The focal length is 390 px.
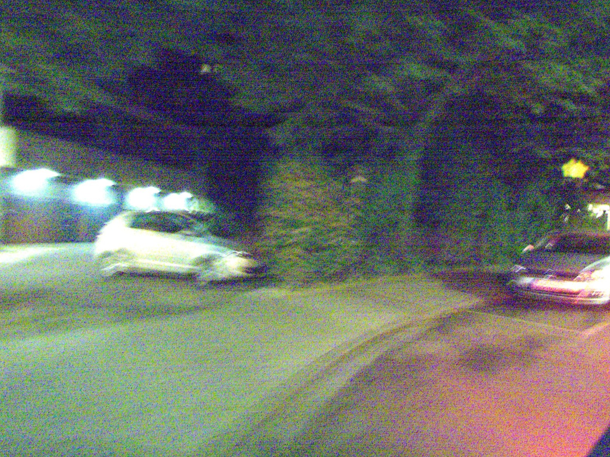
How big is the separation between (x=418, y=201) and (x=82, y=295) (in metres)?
8.41

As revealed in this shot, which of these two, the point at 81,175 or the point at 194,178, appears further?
the point at 194,178

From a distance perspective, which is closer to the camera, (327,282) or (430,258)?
(327,282)

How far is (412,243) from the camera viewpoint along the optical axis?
10.5m

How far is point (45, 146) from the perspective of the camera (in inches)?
523

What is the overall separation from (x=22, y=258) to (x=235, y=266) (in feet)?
23.4

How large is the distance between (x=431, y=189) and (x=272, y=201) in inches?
215

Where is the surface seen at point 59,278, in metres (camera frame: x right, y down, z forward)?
(-5.41, 1.05, 8.80)

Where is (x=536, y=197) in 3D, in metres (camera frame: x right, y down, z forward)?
(8.80, -1.12, 14.72)

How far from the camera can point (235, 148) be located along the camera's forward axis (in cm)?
2109

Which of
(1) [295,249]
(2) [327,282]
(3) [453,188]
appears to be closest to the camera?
(1) [295,249]

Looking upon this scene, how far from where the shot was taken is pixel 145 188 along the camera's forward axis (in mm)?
17790

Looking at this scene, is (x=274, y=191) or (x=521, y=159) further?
(x=521, y=159)

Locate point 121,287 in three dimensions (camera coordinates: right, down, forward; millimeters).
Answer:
(-3705, 1149, 8073)

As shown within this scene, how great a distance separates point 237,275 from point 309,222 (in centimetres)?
202

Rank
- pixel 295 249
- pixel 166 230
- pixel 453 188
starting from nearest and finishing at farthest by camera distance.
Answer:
1. pixel 295 249
2. pixel 166 230
3. pixel 453 188

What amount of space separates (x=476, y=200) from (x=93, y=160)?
1362 centimetres

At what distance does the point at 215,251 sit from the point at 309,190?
8.06 feet

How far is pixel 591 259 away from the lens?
22.6ft

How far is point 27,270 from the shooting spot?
954cm

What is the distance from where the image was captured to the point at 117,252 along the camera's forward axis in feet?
30.4

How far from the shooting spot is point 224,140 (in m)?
19.2

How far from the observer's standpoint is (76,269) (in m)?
10.0
